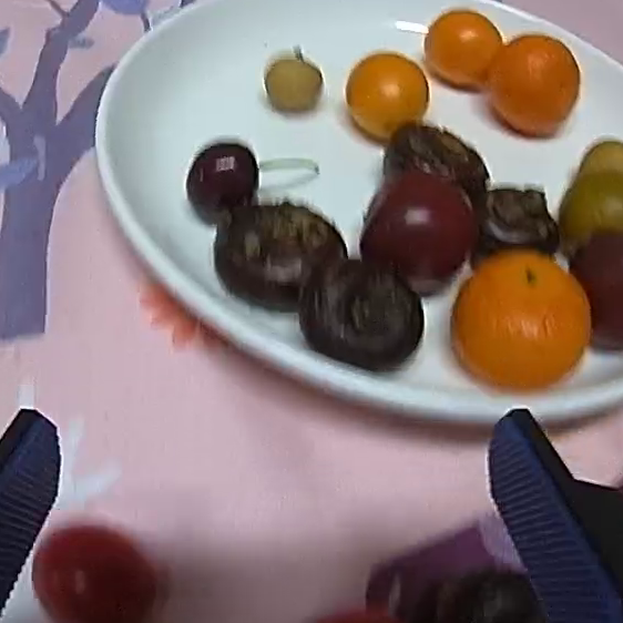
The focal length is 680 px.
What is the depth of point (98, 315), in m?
0.216
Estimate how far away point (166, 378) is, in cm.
20.3
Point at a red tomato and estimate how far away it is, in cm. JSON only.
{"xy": [93, 580], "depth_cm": 14.1}
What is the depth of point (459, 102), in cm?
31.3
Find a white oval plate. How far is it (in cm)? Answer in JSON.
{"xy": [185, 84], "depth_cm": 28.6}
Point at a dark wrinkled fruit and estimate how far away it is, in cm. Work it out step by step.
Location: (358, 309)
Edge pixels: (302, 295), (423, 332)
Span in pixels = sqrt((423 - 302)**2 + (332 - 295)**2) = 127 px
Physical span ~ 3.7 cm
Depth = focal length * physical span / span in pixels = 680 * 3.7 / 127 = 19.8 cm
